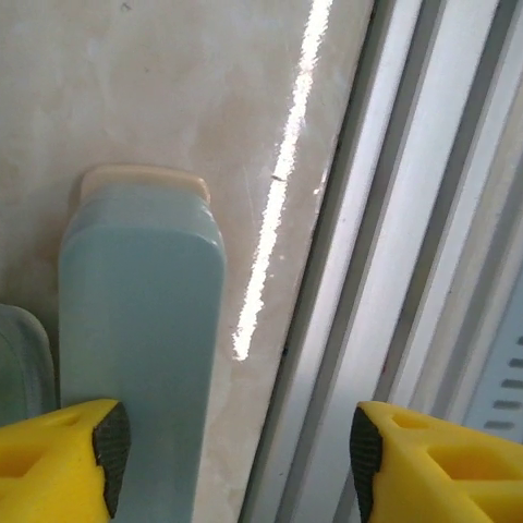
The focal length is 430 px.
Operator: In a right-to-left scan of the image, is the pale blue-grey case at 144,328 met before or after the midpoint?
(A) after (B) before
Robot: (A)
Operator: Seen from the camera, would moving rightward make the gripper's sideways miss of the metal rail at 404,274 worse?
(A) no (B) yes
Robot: (A)
